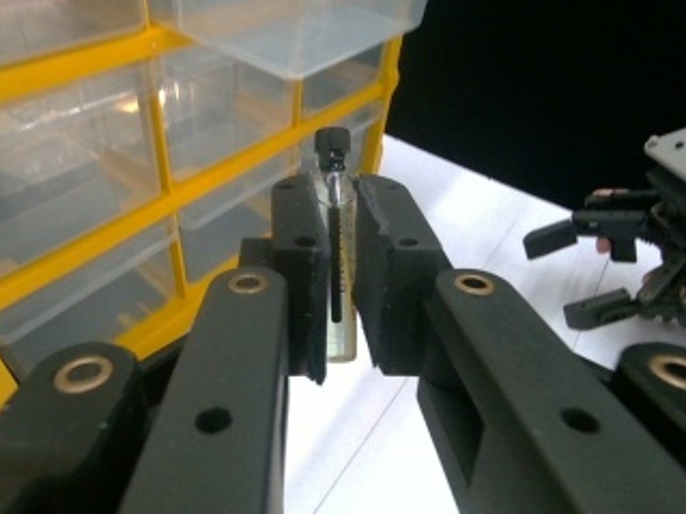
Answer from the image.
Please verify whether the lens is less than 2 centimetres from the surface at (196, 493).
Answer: No.
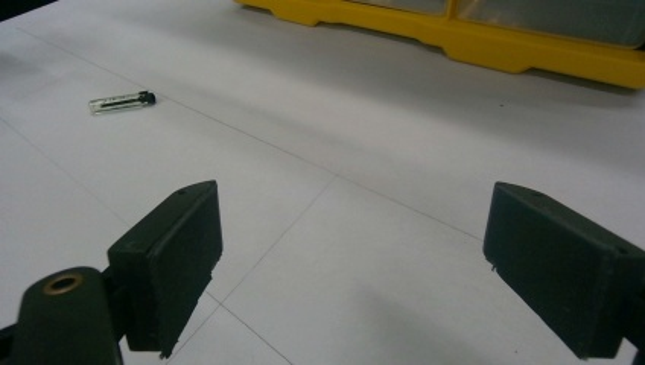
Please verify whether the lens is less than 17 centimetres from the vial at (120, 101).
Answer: No.
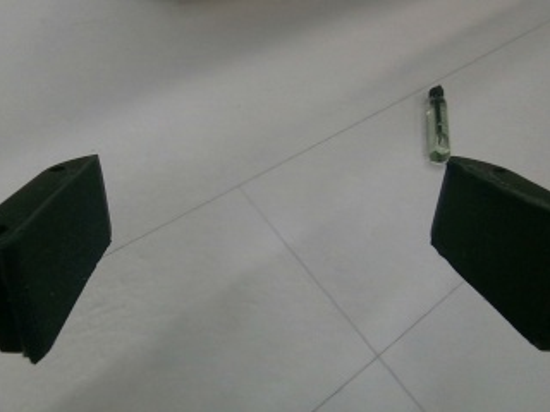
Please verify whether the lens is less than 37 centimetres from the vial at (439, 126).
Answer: Yes.
